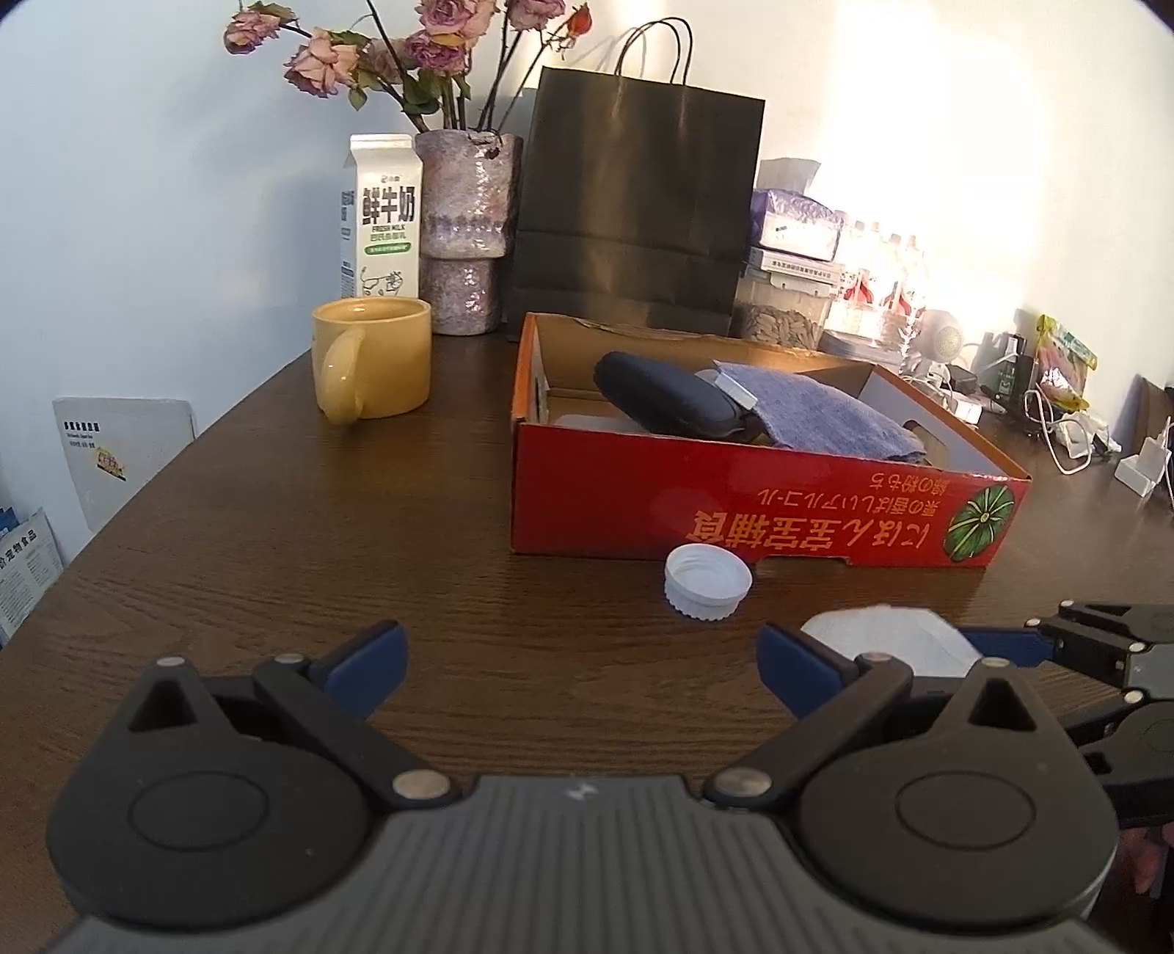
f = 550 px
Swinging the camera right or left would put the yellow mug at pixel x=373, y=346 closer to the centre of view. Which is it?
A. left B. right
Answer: A.
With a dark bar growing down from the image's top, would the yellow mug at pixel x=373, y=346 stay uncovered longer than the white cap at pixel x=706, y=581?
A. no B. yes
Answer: A.
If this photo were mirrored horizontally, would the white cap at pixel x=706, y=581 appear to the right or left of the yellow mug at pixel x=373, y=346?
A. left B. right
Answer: A.
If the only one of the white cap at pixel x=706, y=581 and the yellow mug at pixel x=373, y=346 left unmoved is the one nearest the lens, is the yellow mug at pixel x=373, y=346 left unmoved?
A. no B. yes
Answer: A.
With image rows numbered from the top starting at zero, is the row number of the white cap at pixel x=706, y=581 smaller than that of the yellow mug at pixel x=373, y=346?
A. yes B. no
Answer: B.
